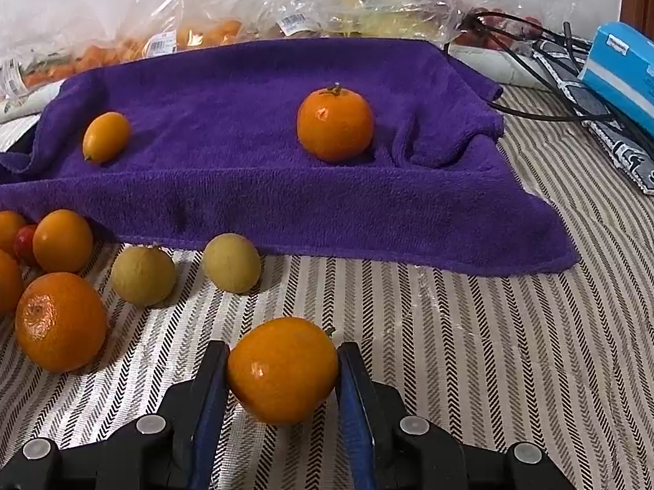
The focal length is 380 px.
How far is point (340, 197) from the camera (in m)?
0.154
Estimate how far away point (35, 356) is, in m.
0.129
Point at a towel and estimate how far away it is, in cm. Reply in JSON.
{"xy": [173, 99], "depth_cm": 31.4}
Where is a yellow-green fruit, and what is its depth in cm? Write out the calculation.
Position in the image: (232, 262)
Endpoints: (210, 242), (254, 285)
Size in pixels = √((254 − 210)² + (285 − 242)²) = 62 px
Physical size ≈ 2.6 cm
Depth = focal length × physical size / size in pixels = 380 × 2.6 / 62 = 15.9 cm
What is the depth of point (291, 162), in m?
0.215
